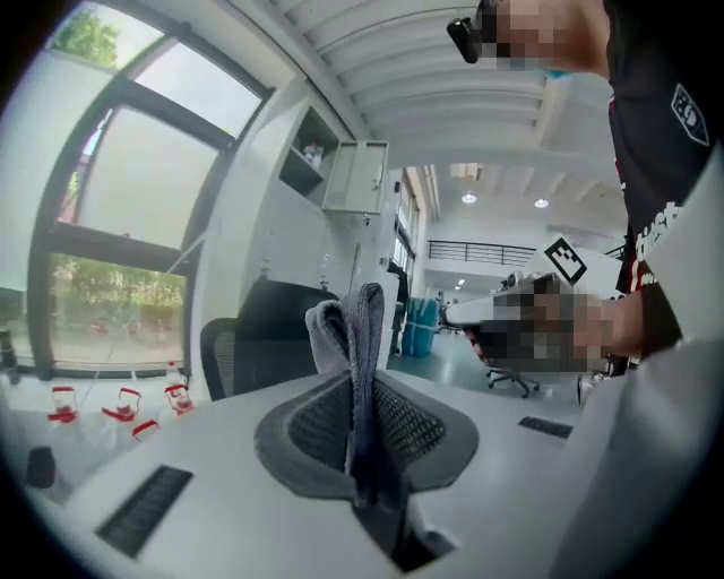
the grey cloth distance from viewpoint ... 10.2cm.
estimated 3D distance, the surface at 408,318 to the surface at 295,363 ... 237.5cm.
